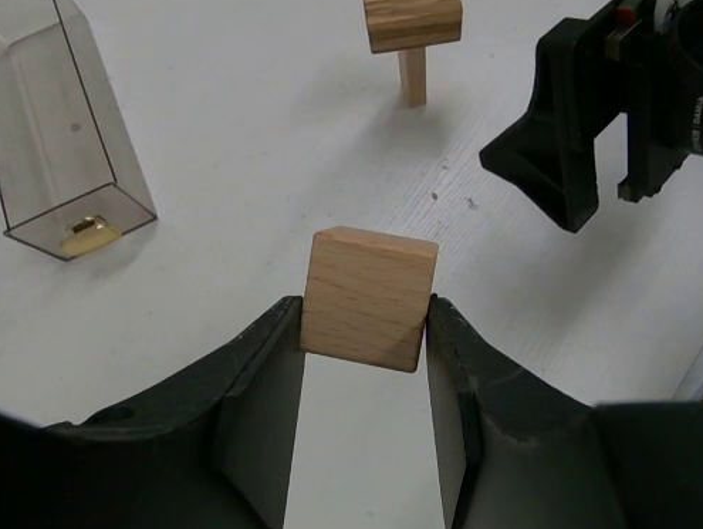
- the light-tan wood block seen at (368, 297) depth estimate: 13.3 centimetres
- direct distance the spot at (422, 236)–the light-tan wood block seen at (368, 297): 27.4 centimetres
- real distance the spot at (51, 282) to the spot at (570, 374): 38.4 centimetres
